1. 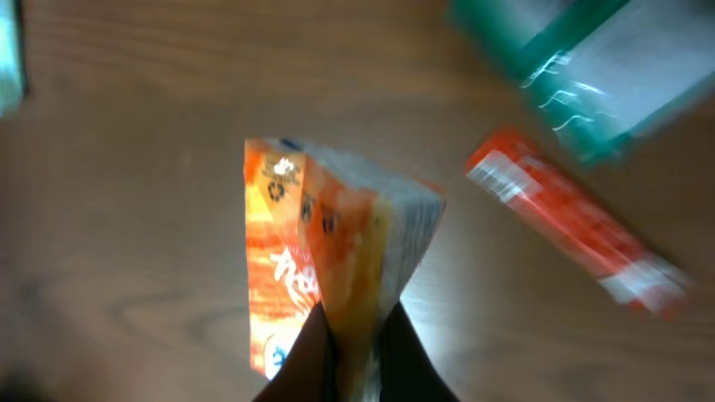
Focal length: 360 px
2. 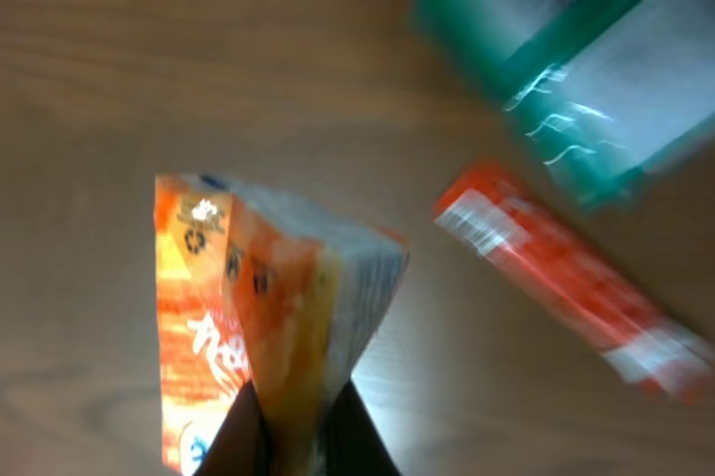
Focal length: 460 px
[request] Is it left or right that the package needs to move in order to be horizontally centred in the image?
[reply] Left.
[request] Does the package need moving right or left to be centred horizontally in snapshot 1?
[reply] Left.
